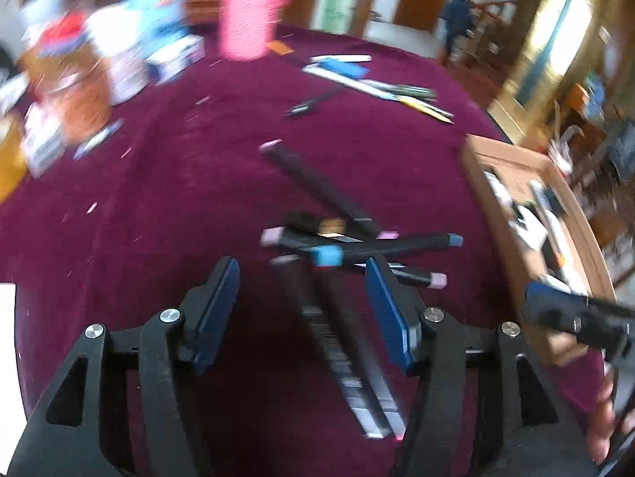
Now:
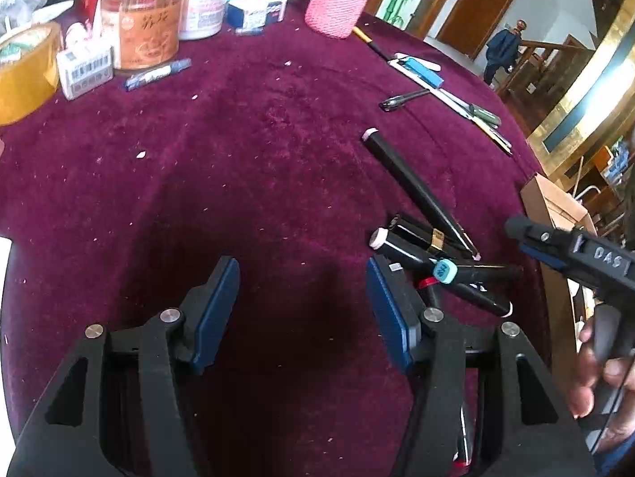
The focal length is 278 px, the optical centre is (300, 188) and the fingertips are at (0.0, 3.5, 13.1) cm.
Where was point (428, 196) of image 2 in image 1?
[328, 189]
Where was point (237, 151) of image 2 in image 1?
[156, 191]
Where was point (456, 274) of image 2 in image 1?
[345, 256]
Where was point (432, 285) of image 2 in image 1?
[332, 271]
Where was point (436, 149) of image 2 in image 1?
[352, 140]
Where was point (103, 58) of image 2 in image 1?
[53, 139]
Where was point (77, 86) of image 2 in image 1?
[40, 164]
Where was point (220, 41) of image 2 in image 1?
[146, 95]
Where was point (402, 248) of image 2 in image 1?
[299, 241]
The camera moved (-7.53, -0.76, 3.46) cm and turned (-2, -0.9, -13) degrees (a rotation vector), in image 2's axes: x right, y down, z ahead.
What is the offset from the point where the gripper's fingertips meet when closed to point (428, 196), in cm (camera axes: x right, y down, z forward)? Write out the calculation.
Match in image 1: (328, 189)
Lens distortion: too large to triangulate
Depth by eye ~ 20.5 cm
Right of the camera ~ 10.2 cm
Down from the camera ~ 0.7 cm
Offset = (right, down, depth) - fingertips = (10.2, 0.7, 20.5) - (0.0, 3.5, 13.1) = (10.2, -2.8, 7.4) cm
Between the fingers? no
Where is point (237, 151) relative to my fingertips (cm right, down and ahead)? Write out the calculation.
Match in image 1: (156, 191)
Lens distortion: too large to triangulate
Depth by eye ~ 18.9 cm
Right of the camera ~ -4.5 cm
Down from the camera ~ -2.6 cm
Offset = (right, down, depth) - fingertips = (-4.5, -2.6, 18.9) - (0.0, 3.5, 13.1) = (-4.5, -6.1, 5.8) cm
Between the fingers? no
